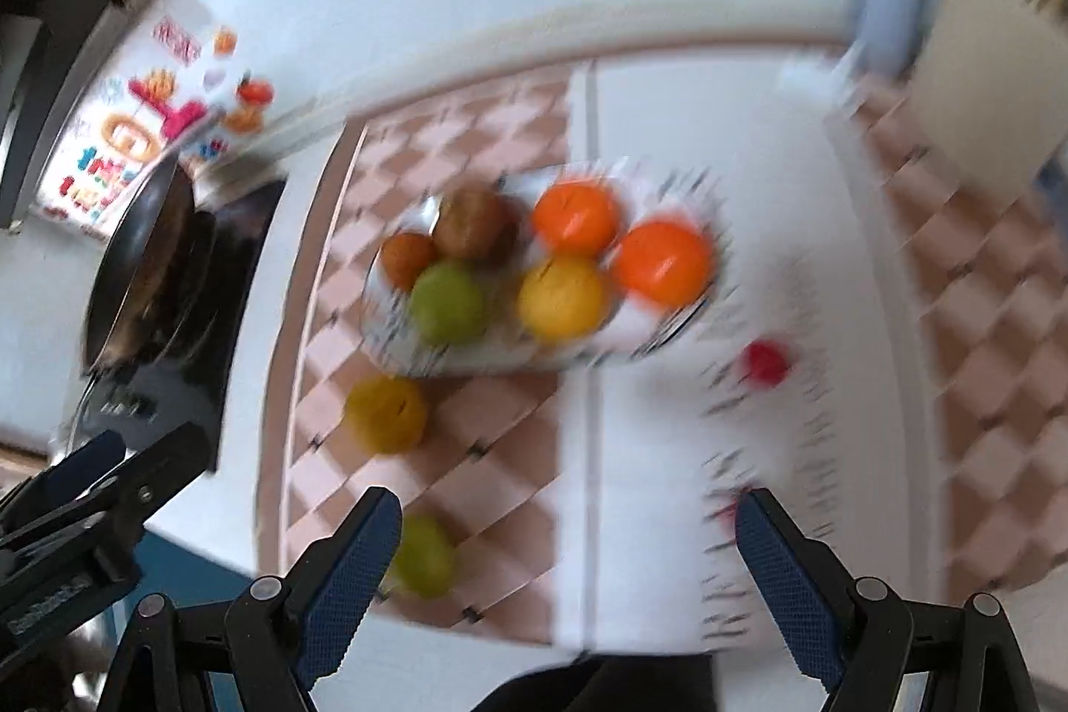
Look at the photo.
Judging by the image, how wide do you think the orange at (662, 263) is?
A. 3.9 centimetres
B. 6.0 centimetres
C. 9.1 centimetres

B.

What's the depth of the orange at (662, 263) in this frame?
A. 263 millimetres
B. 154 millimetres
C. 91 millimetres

A.

